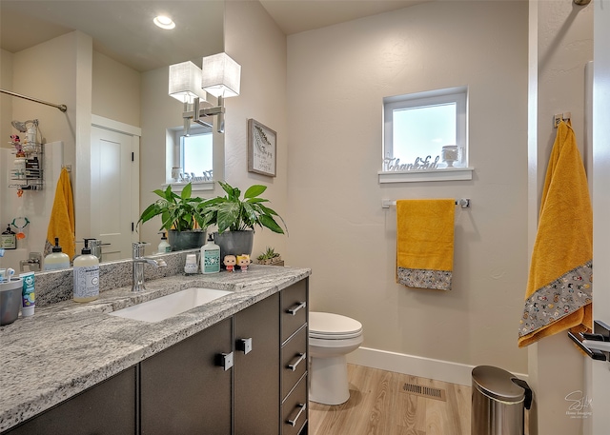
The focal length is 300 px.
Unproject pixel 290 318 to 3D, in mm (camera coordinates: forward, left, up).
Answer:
(1367, 68, -467)

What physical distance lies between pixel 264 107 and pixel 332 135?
59cm

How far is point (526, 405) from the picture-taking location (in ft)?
4.68

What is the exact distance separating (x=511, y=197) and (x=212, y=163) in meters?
1.95

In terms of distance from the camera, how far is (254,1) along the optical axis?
2.12 meters

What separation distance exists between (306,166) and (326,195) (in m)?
0.31

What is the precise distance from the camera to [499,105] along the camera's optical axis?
2000 mm

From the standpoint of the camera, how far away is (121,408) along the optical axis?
600 mm

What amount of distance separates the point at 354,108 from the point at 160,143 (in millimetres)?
1522

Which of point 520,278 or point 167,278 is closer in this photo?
point 167,278

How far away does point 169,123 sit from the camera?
1.49 meters

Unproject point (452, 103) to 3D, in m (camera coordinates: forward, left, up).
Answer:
(2.20, -1.10, 0.85)

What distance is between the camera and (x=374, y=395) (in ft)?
6.41

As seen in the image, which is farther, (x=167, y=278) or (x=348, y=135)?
(x=348, y=135)

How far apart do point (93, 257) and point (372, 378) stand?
1970mm

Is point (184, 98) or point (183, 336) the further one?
point (184, 98)

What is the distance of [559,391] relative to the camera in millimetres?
1383

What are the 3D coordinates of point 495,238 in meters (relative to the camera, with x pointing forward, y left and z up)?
(2.02, -1.30, -0.14)

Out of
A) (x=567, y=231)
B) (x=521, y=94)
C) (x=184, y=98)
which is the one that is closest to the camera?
(x=567, y=231)

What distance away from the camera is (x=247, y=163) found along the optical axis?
6.72ft

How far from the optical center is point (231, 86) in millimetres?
1711

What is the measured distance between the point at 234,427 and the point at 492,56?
101 inches

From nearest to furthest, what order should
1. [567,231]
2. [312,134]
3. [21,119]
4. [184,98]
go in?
[21,119]
[567,231]
[184,98]
[312,134]
